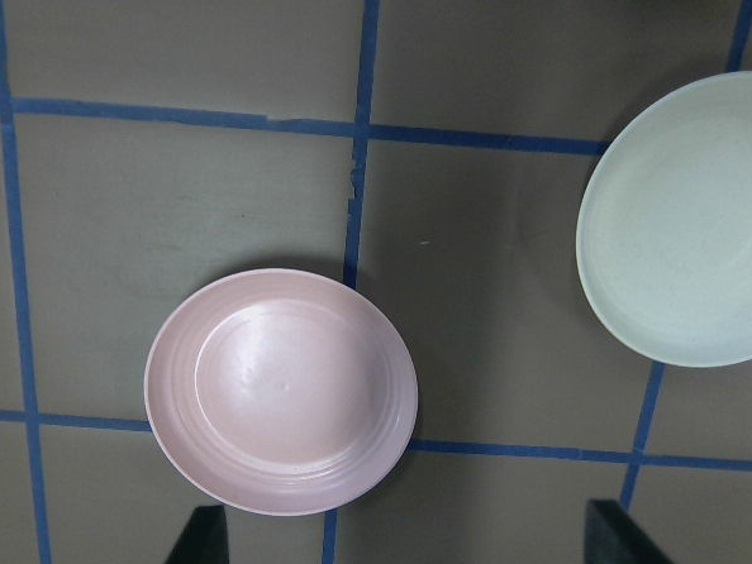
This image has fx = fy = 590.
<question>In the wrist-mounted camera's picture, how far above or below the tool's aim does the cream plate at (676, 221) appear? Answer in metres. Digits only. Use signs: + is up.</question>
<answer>0.087</answer>
